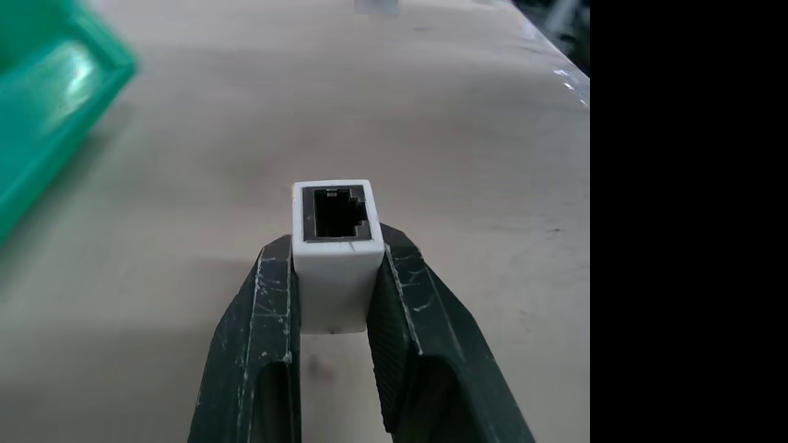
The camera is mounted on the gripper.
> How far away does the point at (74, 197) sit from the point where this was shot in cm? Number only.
13.8
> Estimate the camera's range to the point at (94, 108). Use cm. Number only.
13.9
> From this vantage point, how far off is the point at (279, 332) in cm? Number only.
6.1
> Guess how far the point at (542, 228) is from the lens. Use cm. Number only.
13.7
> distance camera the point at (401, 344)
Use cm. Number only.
6.2
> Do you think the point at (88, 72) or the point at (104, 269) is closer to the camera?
point at (104, 269)
